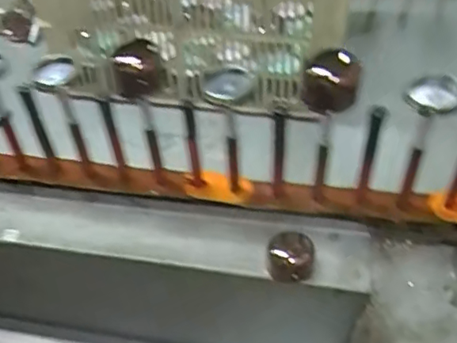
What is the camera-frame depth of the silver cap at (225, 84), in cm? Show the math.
Edges: (201, 84), (254, 84)
Real size across the line of sight ≈ 5.7 cm
Apparent size = 254 - 201 = 53 px
Focal length ≈ 560 px
Distance = focal length · real size / apparent size = 560 · 5.7 / 53 = 60.2 cm
